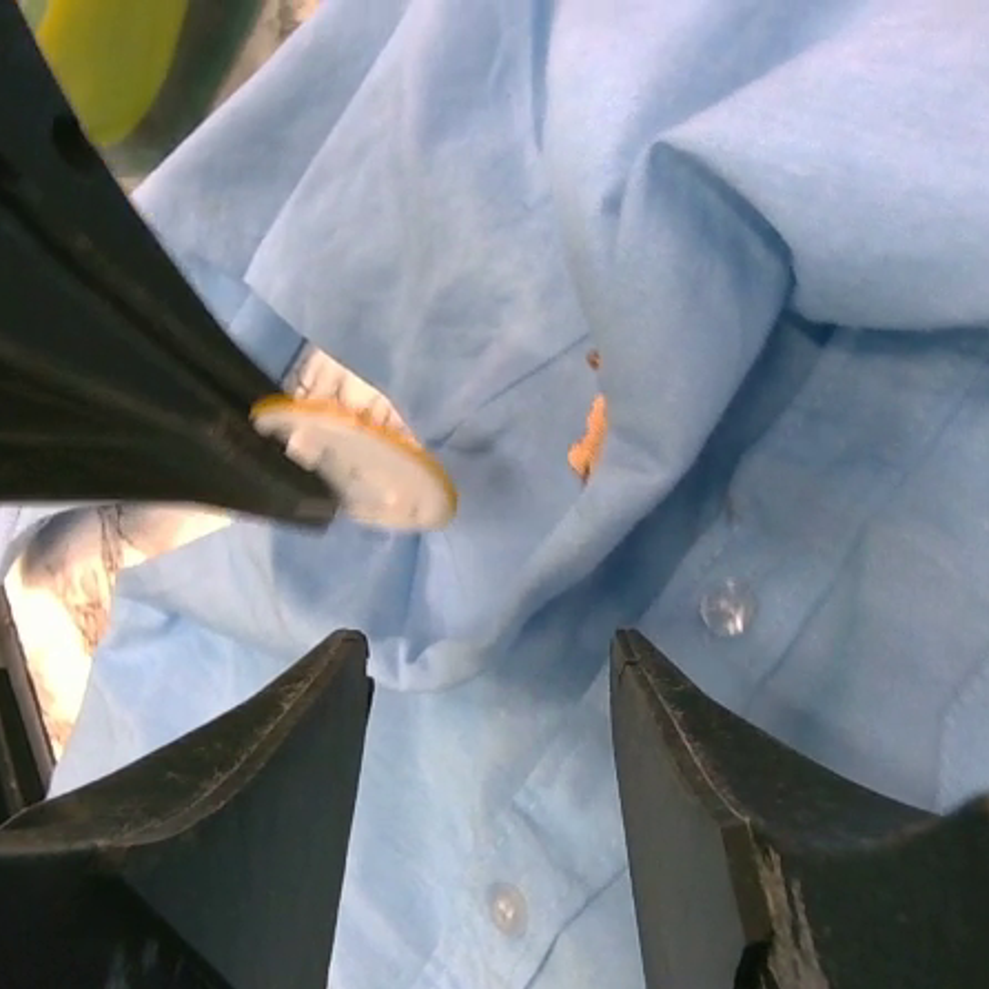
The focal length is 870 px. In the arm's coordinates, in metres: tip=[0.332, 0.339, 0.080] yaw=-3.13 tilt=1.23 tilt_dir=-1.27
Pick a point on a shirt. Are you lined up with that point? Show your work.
Shirt: pixel (881, 253)
Spot straight below the gripper: (649, 676)
Gap right in the picture ≈ 0.070 m
Gap up in the picture ≈ 0.053 m
Picture right, in the arm's axes = (cos(yaw), sin(yaw)) = (cos(-3.13), sin(-3.13)) = (-1.000, -0.012)
Picture up, in the arm's axes = (-sin(yaw), cos(yaw)) = (0.012, -1.000)
Move = gap right × picture right + gap up × picture up = 0.070 × (-1.000, -0.012) + 0.053 × (0.012, -1.000) = (-0.069, -0.054) m
Goal = tip + move = (0.332, 0.339) + (-0.069, -0.054) = (0.263, 0.285) m
Length of the move = √((-0.069)² + (-0.054)²) = 0.088 m
Lined up (within 0.02 m)? 0.088 ≥ 0.02, so no
